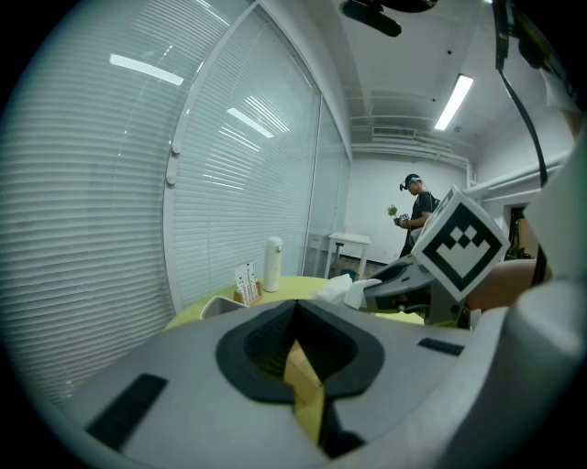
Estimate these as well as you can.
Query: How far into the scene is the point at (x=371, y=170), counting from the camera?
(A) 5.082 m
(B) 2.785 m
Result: (B)
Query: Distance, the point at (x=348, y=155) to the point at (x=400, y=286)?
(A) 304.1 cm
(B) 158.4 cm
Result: (A)
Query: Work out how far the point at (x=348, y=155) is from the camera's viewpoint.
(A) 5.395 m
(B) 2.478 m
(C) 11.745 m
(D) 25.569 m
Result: (B)
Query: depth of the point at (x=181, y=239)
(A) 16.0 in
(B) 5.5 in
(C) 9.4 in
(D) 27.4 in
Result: (A)
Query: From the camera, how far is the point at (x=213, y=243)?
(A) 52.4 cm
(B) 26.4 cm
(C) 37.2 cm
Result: (A)
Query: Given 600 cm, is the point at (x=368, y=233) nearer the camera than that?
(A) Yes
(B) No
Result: (A)
